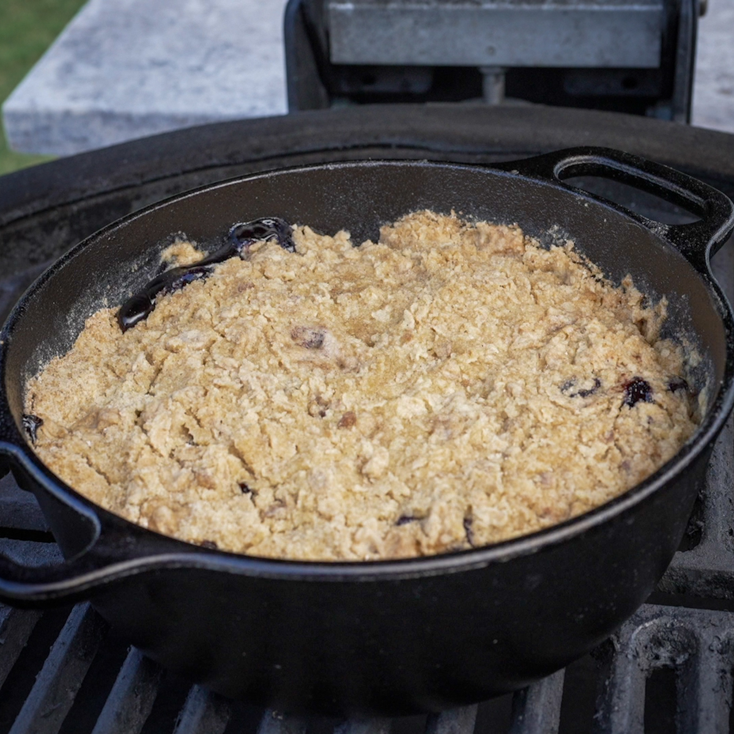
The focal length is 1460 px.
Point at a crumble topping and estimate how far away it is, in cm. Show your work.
Pixel: (370, 396)
Edges: (36, 427), (683, 370)
Size in the image = sqrt((683 - 36)^2 + (427 - 370)^2) = 650 px
Physical size: about 23.5 cm
Distance from the camera = focal length * physical size / size in the image = 1460 * 23.5 / 650 = 52.8 cm
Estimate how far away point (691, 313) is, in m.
0.539
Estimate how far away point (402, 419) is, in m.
0.518
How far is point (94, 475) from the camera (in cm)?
50.8
